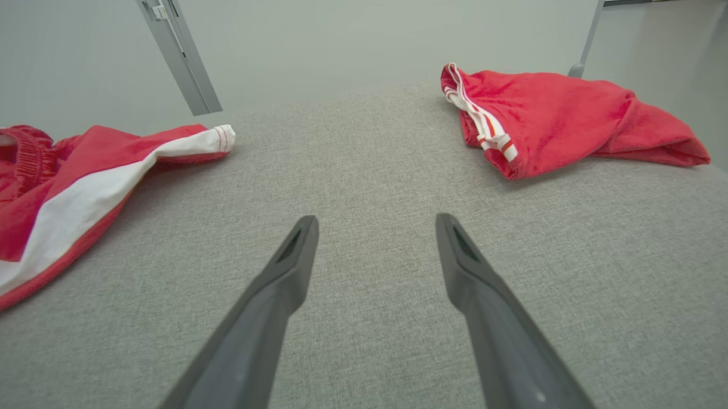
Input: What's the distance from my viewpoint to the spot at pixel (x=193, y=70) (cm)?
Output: 65.7 centimeters
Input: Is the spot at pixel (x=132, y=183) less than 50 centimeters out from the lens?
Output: yes
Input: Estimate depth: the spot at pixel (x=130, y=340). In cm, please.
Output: 16.9 centimeters
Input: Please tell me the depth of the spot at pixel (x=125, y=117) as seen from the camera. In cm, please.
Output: 69.1 centimeters
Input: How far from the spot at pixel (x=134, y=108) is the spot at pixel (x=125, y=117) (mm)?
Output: 37 millimeters
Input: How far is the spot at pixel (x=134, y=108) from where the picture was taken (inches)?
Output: 26.8 inches
